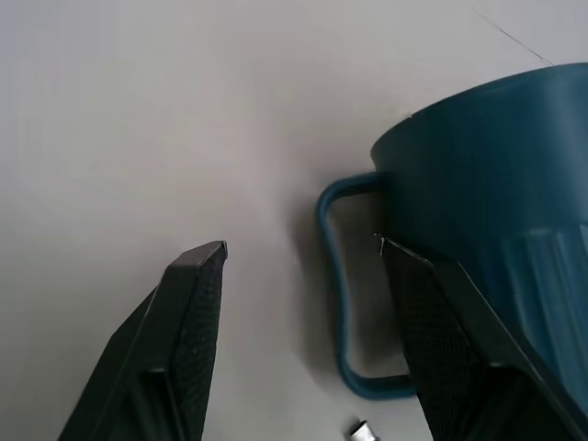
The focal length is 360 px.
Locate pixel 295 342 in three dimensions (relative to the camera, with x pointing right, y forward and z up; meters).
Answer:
(0.002, 0.111, -0.038)

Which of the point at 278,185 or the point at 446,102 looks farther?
the point at 278,185

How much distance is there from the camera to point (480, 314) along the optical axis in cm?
6.2

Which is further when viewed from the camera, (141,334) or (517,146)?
(517,146)

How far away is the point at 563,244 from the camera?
80 millimetres

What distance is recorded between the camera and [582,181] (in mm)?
82

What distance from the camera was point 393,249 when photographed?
9.7cm

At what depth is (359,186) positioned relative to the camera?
0.383 feet

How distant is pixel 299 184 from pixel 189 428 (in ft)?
0.28

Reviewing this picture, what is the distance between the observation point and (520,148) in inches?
3.35

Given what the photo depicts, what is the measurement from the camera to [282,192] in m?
0.13

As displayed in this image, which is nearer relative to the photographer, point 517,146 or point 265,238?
point 517,146

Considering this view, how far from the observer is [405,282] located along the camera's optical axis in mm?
86

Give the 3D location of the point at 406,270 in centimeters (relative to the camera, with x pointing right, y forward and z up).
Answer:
(2.8, 8.6, -1.2)

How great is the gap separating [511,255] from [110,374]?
85mm

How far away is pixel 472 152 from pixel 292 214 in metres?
0.06

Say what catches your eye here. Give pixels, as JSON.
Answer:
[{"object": "dark teal mug", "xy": [496, 174]}]

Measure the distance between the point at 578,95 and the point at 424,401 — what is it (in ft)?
0.26
